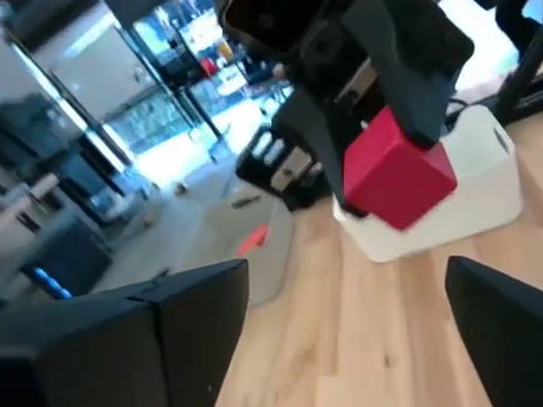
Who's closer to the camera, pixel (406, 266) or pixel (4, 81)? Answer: Pixel (406, 266) sits closer.
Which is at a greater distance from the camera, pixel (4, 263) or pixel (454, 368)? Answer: The more distant is pixel (4, 263).
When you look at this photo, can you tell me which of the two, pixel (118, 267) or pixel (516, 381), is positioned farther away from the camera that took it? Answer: Pixel (118, 267) lies farther out.
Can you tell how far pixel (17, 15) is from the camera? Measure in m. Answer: Pixel (17, 15) sits about 4.82 metres away.
